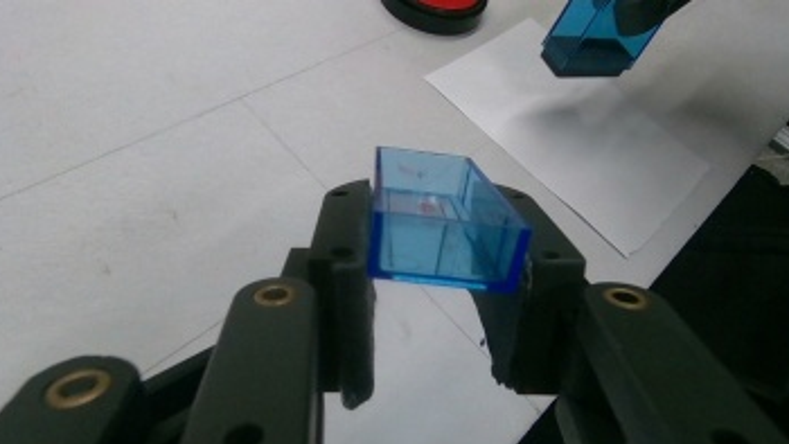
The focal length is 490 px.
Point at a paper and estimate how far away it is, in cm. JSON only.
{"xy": [566, 125], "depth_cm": 28.2}
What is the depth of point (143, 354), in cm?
17.1
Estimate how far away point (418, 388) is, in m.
0.19
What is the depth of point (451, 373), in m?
0.19
